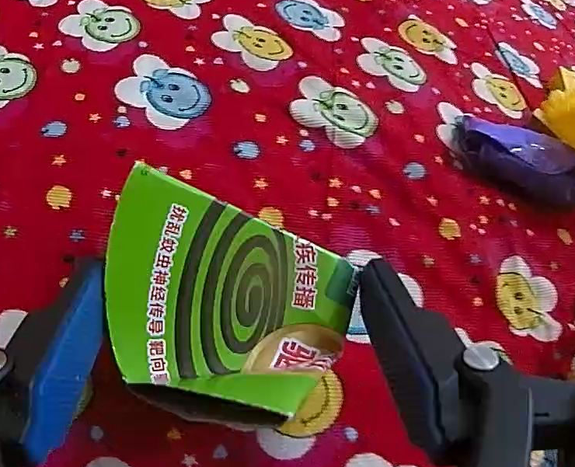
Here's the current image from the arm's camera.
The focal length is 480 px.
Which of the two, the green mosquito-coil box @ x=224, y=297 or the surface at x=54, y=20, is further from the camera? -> The surface at x=54, y=20
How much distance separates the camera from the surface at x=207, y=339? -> 10.6 cm
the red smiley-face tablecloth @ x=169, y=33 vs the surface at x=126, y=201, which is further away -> The red smiley-face tablecloth @ x=169, y=33
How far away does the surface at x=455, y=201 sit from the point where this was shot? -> 19.5 cm
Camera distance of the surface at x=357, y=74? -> 22.1 cm
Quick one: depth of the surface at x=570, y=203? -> 20.2 cm
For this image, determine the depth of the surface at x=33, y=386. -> 7.1 cm
